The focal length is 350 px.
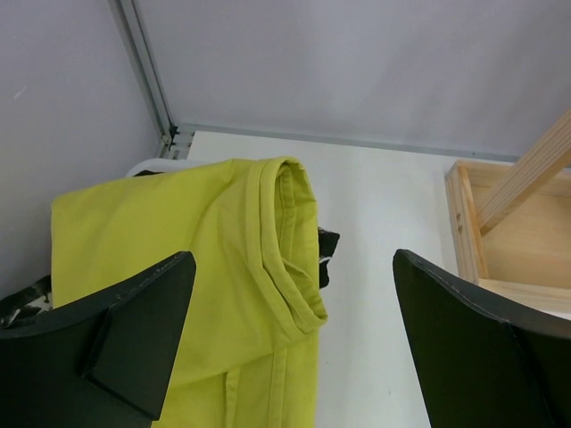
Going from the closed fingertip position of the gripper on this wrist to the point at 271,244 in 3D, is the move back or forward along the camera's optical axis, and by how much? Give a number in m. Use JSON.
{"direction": "forward", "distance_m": 0.133}

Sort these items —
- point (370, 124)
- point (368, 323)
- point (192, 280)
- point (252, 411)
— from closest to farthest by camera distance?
1. point (192, 280)
2. point (252, 411)
3. point (368, 323)
4. point (370, 124)

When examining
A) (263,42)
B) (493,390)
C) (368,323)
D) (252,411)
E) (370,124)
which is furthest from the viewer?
(370,124)

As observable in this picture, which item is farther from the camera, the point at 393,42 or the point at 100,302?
the point at 393,42

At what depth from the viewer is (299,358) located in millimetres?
320

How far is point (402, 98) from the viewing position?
606mm

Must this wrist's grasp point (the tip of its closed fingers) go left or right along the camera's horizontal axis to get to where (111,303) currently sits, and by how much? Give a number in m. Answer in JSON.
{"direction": "left", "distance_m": 0.046}

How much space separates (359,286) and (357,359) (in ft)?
0.342

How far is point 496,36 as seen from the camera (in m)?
0.505

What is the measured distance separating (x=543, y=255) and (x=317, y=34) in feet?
1.646

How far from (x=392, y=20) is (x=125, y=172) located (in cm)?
48.1

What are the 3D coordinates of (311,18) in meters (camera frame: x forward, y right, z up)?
(0.503, 0.032, 0.286)

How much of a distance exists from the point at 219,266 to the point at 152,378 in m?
0.201

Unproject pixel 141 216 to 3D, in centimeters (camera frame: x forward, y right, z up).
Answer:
(32.2, -13.8, -0.2)

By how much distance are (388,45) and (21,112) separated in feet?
1.596

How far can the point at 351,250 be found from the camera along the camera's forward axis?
0.552m

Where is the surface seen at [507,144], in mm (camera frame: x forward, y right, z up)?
(674, 424, 138)

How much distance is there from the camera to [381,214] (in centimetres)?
59.1

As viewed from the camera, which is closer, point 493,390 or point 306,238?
point 493,390

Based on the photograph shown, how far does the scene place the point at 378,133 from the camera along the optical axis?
2.223 ft

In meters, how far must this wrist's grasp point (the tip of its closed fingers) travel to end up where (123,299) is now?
0.073

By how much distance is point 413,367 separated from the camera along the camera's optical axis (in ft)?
1.508

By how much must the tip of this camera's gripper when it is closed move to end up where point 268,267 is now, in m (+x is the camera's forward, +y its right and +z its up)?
(0.133, -0.018, -0.024)

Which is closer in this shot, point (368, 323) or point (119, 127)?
point (368, 323)

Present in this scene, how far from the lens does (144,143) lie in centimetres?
64.2

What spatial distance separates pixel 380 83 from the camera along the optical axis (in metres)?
0.585

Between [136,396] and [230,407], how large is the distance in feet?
0.814
